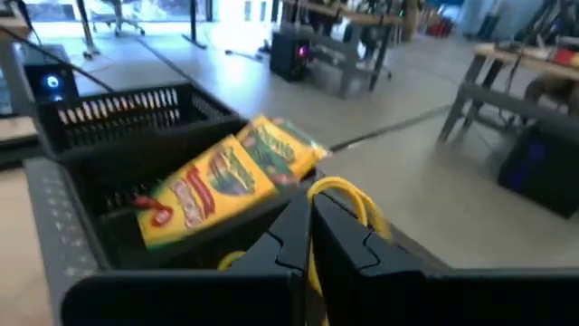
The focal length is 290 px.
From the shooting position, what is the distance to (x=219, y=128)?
0.901 ft

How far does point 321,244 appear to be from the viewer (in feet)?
0.29

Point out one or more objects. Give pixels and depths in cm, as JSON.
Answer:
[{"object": "crayon box", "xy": [222, 177], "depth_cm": 22.2}]

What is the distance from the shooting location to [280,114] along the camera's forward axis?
2795mm

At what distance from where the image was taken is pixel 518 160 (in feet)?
6.96

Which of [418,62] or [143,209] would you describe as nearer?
[143,209]

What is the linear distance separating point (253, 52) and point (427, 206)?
3.07 m

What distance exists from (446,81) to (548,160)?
2615 mm

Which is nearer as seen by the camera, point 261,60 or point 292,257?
point 292,257

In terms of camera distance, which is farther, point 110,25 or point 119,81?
point 110,25

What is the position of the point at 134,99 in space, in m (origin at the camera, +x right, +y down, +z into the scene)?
(-0.167, -0.068, 0.318)

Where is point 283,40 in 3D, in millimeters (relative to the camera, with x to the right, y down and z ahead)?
(-54, -1400, 3396)

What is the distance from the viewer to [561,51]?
82.58 inches

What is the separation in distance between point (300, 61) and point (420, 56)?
283.4 centimetres

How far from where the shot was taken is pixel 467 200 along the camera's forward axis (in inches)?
79.39

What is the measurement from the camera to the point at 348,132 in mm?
2657

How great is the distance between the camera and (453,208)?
1930 millimetres

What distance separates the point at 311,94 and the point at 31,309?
10.483ft
